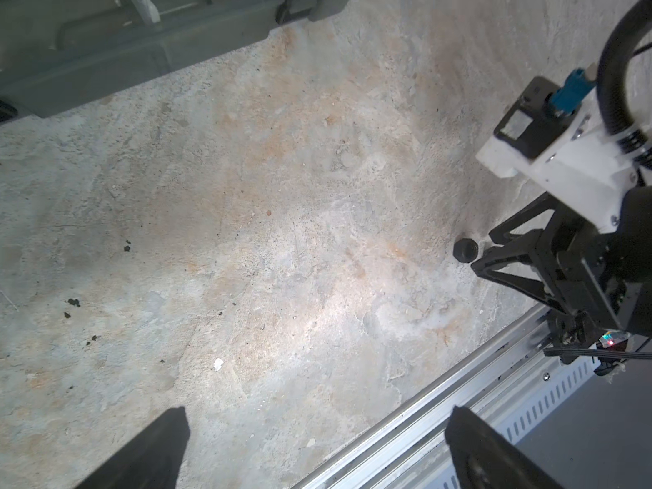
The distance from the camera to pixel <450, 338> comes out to 299 mm.
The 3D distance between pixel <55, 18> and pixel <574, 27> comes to 490 mm.
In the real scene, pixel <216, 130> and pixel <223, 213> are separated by 55 mm, point to point.
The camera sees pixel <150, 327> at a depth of 192 mm.
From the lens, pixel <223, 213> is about 207 mm away.
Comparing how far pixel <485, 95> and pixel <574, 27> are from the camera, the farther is pixel <574, 27>.
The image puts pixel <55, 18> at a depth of 169 mm.
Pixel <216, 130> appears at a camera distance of 204 mm.
